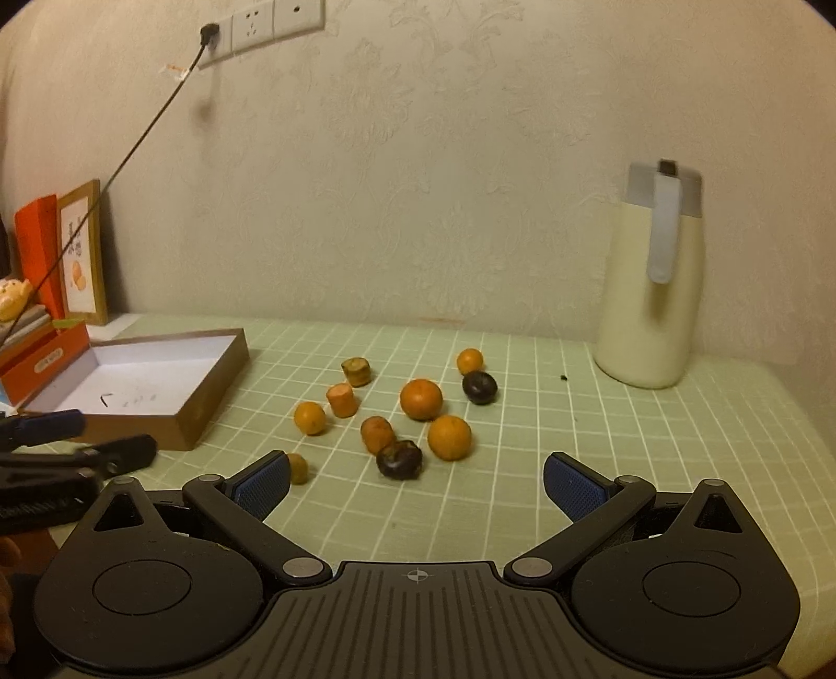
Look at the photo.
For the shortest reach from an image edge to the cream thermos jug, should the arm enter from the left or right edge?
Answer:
Right
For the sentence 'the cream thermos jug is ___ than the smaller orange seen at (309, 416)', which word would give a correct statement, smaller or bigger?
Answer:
Bigger
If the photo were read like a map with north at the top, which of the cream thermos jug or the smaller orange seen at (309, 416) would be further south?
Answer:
The smaller orange
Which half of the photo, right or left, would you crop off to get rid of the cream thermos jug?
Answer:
Right
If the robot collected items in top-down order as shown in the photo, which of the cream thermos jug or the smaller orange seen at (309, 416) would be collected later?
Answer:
The smaller orange
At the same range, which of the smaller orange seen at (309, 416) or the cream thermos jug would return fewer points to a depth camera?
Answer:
The smaller orange
